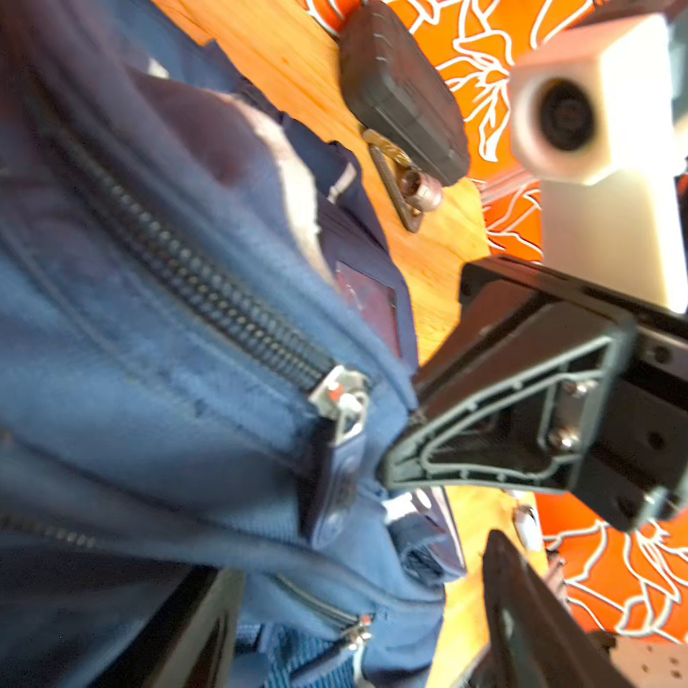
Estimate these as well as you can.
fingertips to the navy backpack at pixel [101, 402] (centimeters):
6
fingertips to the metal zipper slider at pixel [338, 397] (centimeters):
4
